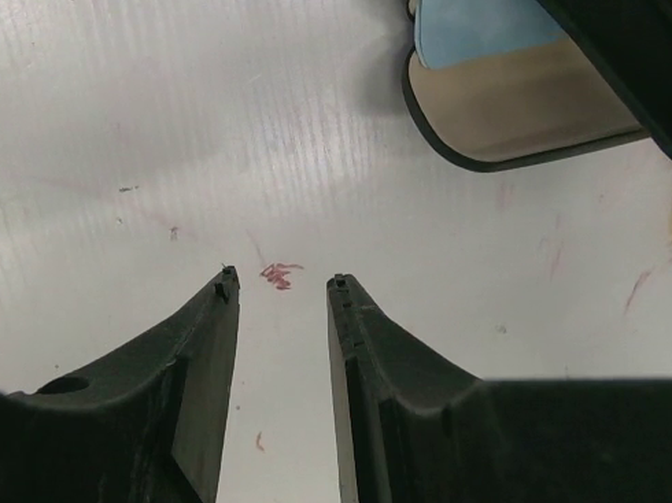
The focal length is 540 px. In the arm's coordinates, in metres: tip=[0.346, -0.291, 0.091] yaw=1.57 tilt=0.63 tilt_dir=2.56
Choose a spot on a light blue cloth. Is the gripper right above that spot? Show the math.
Light blue cloth: at (475, 11)
Going straight down, the gripper lands at: (225, 205)
Error right in the picture ≈ 0.095 m
Error up in the picture ≈ 0.072 m
Picture right, in the arm's axes = (cos(yaw), sin(yaw)) = (cos(1.57), sin(1.57)) = (0.001, 1.000)
Picture up, in the arm's axes = (-sin(yaw), cos(yaw)) = (-1.000, 0.001)
Move = error right · picture right + error up · picture up = 0.095 · (0.001, 1.000) + 0.072 · (-1.000, 0.001) = (-0.072, 0.095) m
New position = tip + move = (0.346, -0.291) + (-0.072, 0.095) = (0.274, -0.196) m
Distance to move = √((-0.072)² + 0.095²) = 0.119 m
Lined up (within 0.02 m)? 0.119 ≥ 0.02, so no
